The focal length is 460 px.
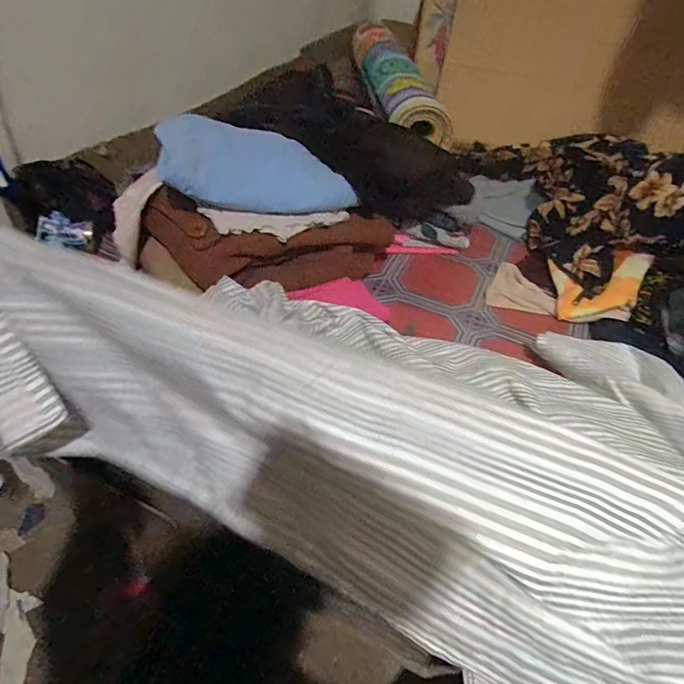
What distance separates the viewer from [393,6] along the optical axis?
2016 millimetres

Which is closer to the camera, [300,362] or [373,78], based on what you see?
[300,362]

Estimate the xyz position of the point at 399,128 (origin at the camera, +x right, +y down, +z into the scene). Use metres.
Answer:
(0.131, -0.489, 1.044)

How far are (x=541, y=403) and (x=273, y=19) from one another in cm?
182.2

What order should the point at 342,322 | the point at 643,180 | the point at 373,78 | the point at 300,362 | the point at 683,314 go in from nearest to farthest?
the point at 300,362, the point at 342,322, the point at 683,314, the point at 643,180, the point at 373,78

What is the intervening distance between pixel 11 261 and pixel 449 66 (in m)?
1.412

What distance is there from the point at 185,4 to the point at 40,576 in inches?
60.70

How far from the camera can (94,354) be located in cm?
35.2

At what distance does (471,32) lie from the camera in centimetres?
133.2

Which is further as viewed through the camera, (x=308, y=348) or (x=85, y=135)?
(x=85, y=135)

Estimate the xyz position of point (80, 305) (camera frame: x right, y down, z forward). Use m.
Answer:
(-0.193, -0.027, 0.337)

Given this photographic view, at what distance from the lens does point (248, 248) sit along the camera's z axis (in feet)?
2.076

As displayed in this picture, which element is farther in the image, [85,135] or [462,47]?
[462,47]

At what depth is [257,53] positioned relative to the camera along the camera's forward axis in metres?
1.699

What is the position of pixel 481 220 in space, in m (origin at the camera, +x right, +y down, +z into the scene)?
(0.302, -0.263, 0.984)

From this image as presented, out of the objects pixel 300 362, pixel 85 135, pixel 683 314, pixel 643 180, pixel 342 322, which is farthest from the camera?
pixel 85 135

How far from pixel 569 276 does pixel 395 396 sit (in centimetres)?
66.3

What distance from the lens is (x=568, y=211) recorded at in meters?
0.988

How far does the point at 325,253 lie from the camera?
70.9cm

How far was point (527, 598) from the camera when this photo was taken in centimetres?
22.7

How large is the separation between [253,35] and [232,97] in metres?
0.800

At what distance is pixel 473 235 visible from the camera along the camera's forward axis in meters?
0.943

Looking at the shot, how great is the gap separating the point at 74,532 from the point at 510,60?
1.704 metres
